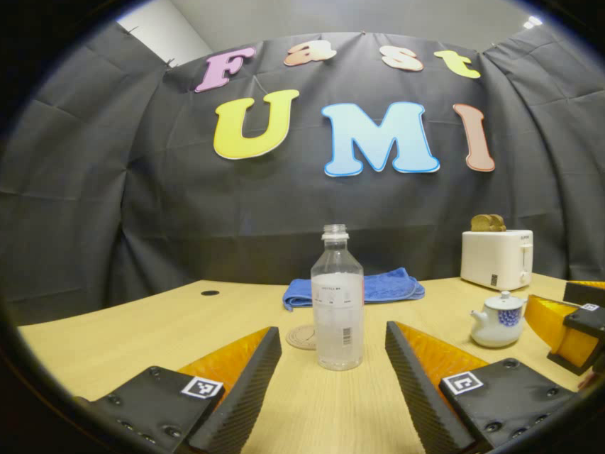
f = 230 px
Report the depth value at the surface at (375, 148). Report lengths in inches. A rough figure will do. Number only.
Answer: 26
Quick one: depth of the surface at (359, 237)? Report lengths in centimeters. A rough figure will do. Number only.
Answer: 67
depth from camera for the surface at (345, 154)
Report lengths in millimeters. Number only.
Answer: 674
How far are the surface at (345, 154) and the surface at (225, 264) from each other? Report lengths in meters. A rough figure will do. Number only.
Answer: 0.59
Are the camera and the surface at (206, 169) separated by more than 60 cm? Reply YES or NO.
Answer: YES
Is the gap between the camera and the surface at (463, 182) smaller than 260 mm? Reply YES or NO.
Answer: NO
